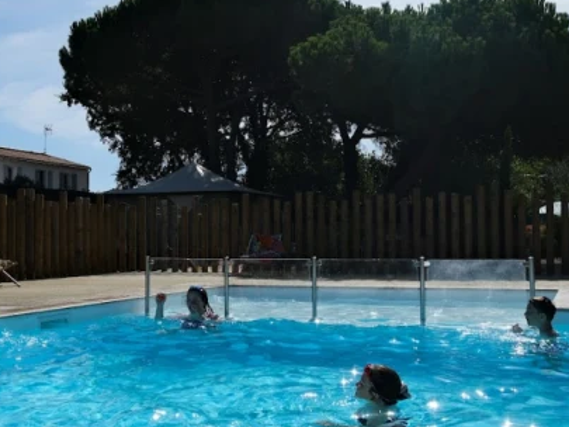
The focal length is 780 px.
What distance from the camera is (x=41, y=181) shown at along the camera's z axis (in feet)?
150

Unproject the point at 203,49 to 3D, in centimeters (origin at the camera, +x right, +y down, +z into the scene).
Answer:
(-272, -543, 2577)

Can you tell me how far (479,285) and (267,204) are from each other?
332 inches

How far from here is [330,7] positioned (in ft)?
83.0

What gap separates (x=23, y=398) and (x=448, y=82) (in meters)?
15.9

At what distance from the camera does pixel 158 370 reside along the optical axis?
6909mm

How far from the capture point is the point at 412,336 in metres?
8.62

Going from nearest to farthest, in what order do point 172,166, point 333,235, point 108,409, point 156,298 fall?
point 108,409
point 156,298
point 333,235
point 172,166

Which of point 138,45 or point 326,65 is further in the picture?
point 138,45

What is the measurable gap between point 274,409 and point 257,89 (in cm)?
2127

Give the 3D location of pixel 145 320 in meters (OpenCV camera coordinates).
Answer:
(-1.71, 1.32, 9.45)

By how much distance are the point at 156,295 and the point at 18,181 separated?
93.1 ft

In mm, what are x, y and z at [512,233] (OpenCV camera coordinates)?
(4402, 396, 15420)

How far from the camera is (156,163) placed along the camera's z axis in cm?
3101

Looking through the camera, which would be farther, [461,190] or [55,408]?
[461,190]

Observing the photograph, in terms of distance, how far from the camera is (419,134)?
2072cm

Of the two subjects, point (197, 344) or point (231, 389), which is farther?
point (197, 344)

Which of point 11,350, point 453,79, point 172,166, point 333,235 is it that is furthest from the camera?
point 172,166

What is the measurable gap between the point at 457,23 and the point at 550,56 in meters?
2.52

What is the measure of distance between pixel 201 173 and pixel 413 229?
704 centimetres

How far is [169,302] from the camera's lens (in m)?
10.3

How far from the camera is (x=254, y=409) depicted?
5.60 m

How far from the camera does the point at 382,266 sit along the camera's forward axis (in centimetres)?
914
